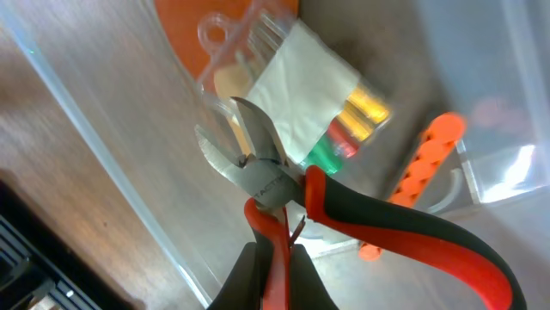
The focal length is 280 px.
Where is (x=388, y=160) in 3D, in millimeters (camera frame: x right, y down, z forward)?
(88, 5, 210)

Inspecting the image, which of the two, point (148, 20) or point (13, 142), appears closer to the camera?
point (148, 20)

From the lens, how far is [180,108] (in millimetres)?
230

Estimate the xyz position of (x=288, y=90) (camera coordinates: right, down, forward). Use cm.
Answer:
(0.9, -3.6, 15.8)

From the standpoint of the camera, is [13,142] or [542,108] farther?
[13,142]

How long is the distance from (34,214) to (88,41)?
22.3cm

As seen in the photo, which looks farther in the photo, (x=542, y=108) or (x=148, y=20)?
(x=148, y=20)

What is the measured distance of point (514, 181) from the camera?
196 millimetres

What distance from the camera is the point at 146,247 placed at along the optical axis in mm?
299

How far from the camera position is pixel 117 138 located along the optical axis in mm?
255

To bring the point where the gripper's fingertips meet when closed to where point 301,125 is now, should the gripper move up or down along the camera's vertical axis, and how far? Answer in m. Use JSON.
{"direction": "up", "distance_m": 0.052}

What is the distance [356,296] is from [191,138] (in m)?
0.212

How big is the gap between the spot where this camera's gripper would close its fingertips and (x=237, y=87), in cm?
12.9

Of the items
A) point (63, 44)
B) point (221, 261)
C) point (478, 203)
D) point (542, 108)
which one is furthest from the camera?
point (221, 261)

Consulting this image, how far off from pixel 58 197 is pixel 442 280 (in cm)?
38.8

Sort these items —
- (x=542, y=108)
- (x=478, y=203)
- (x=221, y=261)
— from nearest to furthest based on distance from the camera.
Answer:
(x=542, y=108)
(x=478, y=203)
(x=221, y=261)

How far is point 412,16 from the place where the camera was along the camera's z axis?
0.572 ft

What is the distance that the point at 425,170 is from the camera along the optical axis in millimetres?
181

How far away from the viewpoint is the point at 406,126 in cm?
19.9

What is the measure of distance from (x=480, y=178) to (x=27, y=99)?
39.3 cm

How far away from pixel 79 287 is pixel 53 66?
0.821ft

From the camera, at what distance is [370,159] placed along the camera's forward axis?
0.212 m

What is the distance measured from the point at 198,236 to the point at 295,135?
16.9cm

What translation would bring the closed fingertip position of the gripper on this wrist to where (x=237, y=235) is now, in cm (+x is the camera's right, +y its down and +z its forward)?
(-3.3, 4.3, 17.2)

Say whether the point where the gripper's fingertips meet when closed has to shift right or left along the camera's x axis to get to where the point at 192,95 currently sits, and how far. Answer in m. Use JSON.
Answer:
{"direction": "left", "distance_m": 0.065}

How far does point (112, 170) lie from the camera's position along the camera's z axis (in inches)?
10.65

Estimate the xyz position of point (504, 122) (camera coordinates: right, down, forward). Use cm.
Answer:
(15.5, -2.1, 18.4)
